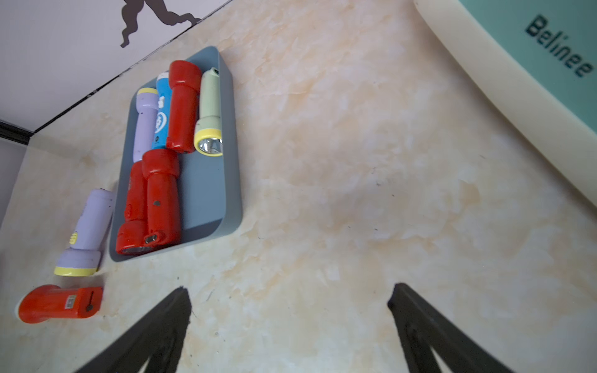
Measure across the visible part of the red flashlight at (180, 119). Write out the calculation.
True size: about 12.7 cm
Opposite edges: (178, 152), (186, 61)
Size in pixels = sqrt((186 - 178)^2 + (152 - 61)^2) = 91 px
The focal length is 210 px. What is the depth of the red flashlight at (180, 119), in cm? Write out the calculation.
Distance from the camera = focal length * true size / size in pixels = 210 * 12.7 / 91 = 29.3 cm
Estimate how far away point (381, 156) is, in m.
0.218
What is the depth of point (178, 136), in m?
0.294
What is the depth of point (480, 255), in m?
0.167
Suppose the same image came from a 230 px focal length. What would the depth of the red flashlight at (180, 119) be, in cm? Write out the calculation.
Distance from the camera = focal length * true size / size in pixels = 230 * 12.7 / 91 = 32.1 cm
